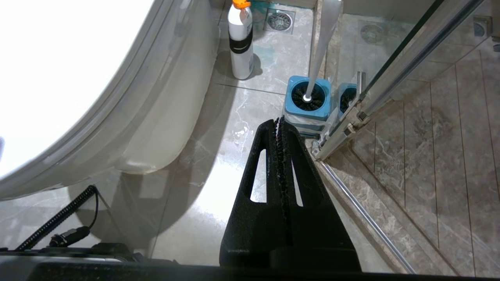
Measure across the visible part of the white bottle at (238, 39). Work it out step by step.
Actual size ≈ 5.8 cm
Opposite edges: (229, 39), (252, 39)
Size in the image = 252 − 229 = 23 px
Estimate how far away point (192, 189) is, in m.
0.666
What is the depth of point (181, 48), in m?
0.454
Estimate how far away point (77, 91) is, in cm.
31.0
